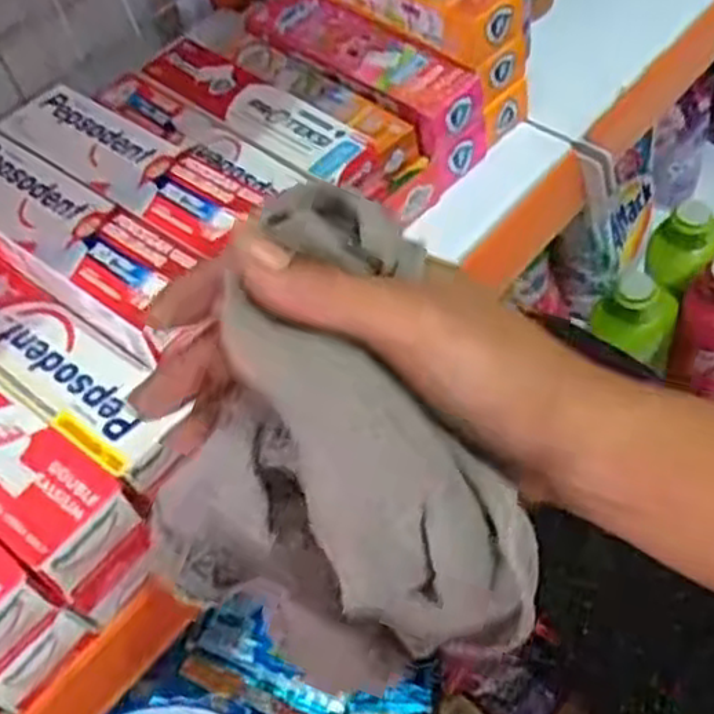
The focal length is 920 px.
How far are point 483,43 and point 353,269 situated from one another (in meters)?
0.301

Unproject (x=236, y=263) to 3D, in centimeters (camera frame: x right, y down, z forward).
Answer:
(-3.3, -2.6, 25.4)

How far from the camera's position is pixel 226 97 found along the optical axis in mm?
513

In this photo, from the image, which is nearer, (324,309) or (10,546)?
(324,309)

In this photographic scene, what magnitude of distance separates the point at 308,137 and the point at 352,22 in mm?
120

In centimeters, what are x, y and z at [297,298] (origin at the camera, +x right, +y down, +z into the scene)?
(-1.6, -1.6, 25.6)

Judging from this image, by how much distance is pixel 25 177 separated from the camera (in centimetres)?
46.2

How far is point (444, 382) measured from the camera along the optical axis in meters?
0.258

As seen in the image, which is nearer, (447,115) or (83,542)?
(83,542)

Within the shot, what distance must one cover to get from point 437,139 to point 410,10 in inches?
3.05

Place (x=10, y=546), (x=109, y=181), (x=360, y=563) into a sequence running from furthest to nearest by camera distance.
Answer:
(x=109, y=181), (x=10, y=546), (x=360, y=563)

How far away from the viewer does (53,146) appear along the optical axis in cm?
47.1

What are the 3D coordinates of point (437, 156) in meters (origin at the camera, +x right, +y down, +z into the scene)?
(0.047, -0.118, 0.533)

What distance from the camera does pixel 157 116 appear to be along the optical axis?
20.10 inches

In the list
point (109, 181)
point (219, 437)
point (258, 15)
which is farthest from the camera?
point (258, 15)

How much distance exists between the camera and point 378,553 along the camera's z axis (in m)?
0.243

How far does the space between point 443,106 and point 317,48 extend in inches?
3.79

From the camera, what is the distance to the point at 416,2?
512 millimetres

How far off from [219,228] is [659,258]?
539 millimetres

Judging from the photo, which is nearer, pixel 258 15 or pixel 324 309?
pixel 324 309

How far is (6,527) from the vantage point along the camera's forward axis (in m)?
0.393

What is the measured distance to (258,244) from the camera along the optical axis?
256 millimetres

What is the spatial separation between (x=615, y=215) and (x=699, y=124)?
0.560ft
